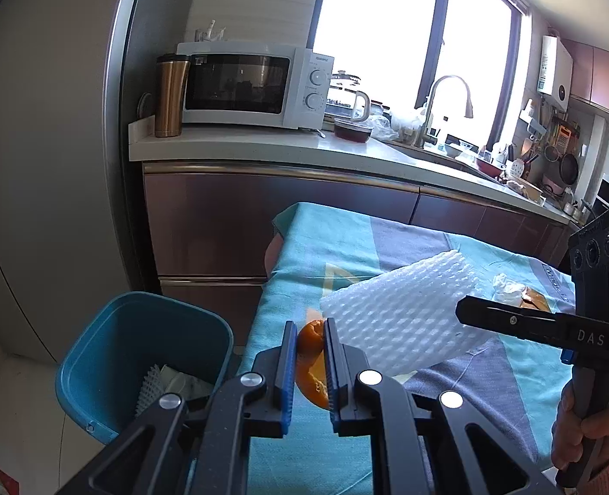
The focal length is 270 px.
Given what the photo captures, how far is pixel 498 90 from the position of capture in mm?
1218

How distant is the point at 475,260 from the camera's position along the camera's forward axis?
43.5 centimetres

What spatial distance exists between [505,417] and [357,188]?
582 millimetres

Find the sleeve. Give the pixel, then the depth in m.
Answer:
[401,317], 0.162 m

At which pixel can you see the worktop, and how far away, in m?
(307, 464), 0.138 m

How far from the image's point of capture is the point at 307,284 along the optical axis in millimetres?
302

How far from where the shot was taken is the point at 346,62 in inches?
41.06

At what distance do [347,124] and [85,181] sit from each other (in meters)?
0.740

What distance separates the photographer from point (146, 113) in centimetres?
51.3

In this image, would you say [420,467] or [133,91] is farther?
[133,91]

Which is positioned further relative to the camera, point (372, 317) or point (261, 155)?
point (261, 155)

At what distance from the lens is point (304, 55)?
57.4 cm

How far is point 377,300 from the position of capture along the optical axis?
6.88 inches

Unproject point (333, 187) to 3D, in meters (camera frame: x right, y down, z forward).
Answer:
(0.071, -0.146, 0.636)

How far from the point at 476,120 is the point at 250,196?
1618 millimetres

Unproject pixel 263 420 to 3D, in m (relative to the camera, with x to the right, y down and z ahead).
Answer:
(-0.012, 0.050, 0.065)

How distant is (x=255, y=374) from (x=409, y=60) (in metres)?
1.531

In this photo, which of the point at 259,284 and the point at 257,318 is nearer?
the point at 257,318

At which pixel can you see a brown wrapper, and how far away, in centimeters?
(533,301), 32.3 centimeters

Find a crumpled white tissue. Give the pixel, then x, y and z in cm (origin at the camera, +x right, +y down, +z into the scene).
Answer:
[506, 287], at (31.2, 5.8, 32.2)

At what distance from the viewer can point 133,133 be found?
445 mm

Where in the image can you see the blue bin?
[90,368]
